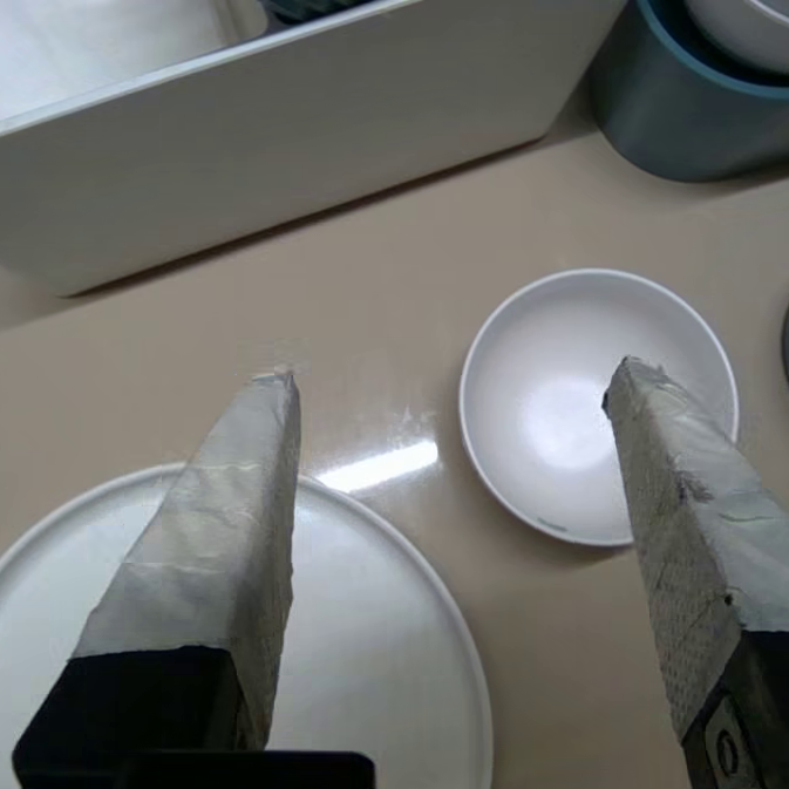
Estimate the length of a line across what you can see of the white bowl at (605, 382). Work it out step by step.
True span ≈ 13.2 cm
Endpoints: (494, 494), (685, 304)
Span in the image = √((685 − 494)² + (494 − 304)²) = 269 px
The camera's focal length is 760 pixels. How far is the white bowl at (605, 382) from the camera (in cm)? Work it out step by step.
Distance = focal length × true span / span in the image = 760 × 13.2 / 269 = 37.3 cm
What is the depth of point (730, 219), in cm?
42.4
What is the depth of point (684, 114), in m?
0.346
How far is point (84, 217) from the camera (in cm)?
29.7
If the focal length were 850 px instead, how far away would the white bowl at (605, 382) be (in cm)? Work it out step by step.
Distance = focal length × true span / span in the image = 850 × 13.2 / 269 = 41.7 cm
